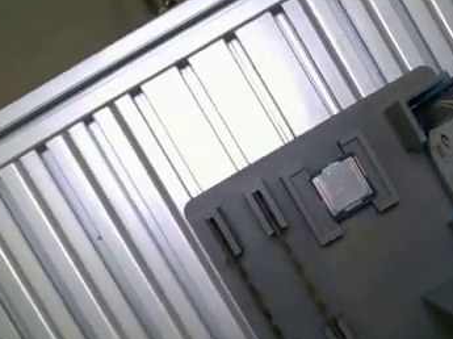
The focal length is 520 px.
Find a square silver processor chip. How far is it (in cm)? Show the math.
Position in the image: (342, 183)
Edge pixels: (331, 165), (354, 209)
Apparent span = sqrt((354 - 331)**2 + (209 - 165)**2) = 50 px
True span ~ 3.5 cm
Distance = focal length * true span / apparent span = 520 * 3.5 / 50 = 36.4 cm
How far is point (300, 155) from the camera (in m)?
0.367
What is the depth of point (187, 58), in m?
0.374
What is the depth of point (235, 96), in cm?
37.4
